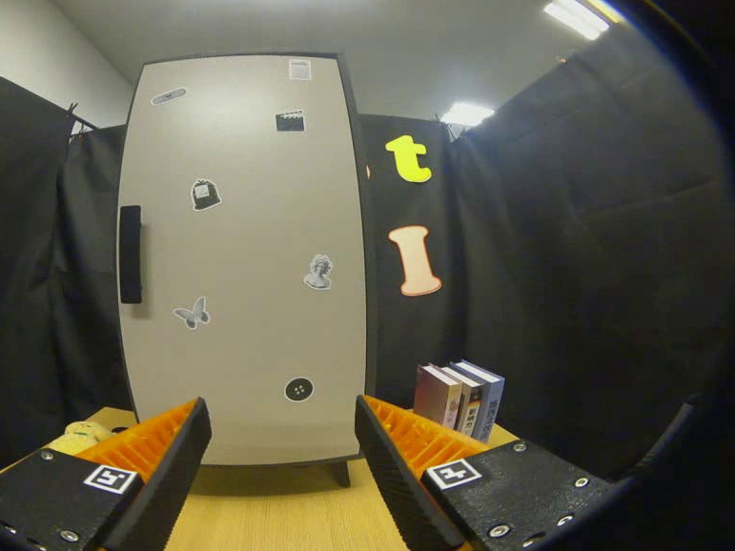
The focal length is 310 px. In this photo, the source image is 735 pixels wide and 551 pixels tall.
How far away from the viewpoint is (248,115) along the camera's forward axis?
1.213ft

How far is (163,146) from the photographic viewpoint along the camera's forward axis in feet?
1.10

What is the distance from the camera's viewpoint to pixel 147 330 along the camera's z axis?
1.084ft

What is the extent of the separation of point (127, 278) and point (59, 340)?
3.358ft

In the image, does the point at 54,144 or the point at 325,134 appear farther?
the point at 54,144

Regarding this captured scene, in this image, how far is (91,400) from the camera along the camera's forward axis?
780mm

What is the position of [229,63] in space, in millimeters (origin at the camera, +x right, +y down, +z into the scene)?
(-193, -401, 357)

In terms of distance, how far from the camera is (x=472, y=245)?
1.15 metres

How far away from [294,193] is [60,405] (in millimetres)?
1338

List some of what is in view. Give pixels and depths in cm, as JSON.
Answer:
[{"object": "tall pale cabinet", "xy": [244, 258], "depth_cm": 37.2}, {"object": "black vertical handle", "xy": [130, 253], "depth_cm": 31.0}]

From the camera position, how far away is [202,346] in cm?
35.4

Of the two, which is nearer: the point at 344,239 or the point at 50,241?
the point at 344,239

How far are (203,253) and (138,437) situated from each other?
0.32 metres

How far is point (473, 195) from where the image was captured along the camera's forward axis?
1.16 meters

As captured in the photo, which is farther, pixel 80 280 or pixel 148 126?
pixel 80 280

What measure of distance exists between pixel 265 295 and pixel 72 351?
1.10 metres

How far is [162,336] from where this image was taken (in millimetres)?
337

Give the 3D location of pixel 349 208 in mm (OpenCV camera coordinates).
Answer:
(-22, -103, 410)
